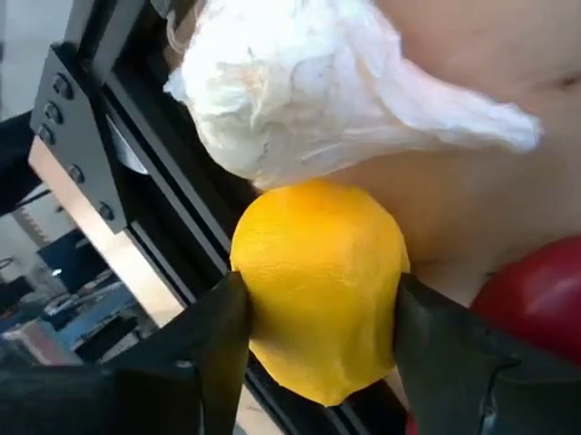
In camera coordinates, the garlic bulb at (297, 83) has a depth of 6.5 centimeters.
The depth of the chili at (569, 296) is 7.3 centimeters.
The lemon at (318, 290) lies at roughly 9.0 centimeters from the camera.
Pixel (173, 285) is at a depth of 18.5 centimeters.
